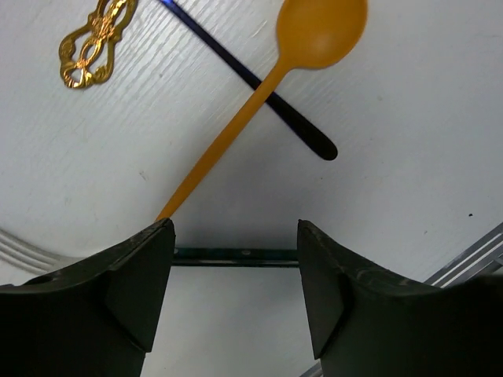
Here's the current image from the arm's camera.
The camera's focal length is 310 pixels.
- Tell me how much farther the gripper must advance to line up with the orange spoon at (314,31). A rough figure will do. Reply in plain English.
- Along where the gripper points, the separation between its tips and the orange spoon at (314,31) is 3 in.
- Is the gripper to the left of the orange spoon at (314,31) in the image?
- Yes
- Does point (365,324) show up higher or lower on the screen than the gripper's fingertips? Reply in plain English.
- In the photo, point (365,324) appears lower than the gripper's fingertips.
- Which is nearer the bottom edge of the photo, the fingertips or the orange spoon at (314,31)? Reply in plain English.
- The fingertips are nearer the bottom of the photo than the orange spoon at (314,31).
